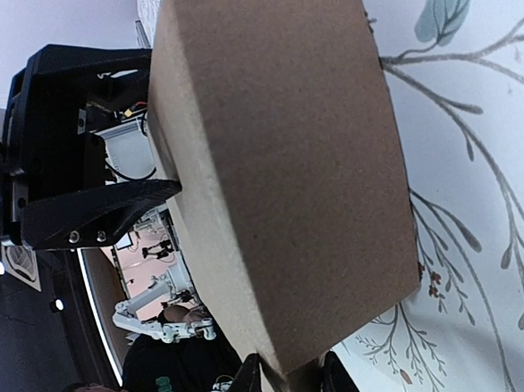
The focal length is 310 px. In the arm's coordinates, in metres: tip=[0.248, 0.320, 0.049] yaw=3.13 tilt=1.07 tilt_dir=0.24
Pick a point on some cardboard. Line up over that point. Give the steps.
Cardboard: at (273, 125)
Where the gripper would land: (385, 309)
Gap right in the picture ≈ -0.017 m
Gap up in the picture ≈ 0.075 m
Picture right, in the arm's axes = (cos(yaw), sin(yaw)) = (cos(3.13), sin(3.13)) = (-1.000, 0.012)
Picture up, in the arm's axes = (-sin(yaw), cos(yaw)) = (-0.012, -1.000)
Move = gap right × picture right + gap up × picture up = -0.017 × (-1.000, 0.012) + 0.075 × (-0.012, -1.000) = (0.016, -0.075) m
Goal = tip + move = (0.248, 0.320) + (0.016, -0.075) = (0.264, 0.245) m
Length of the move = √(0.016² + (-0.075)²) = 0.077 m
Lined up before moving (within 0.02 m)? 0.077 ≥ 0.02, so no
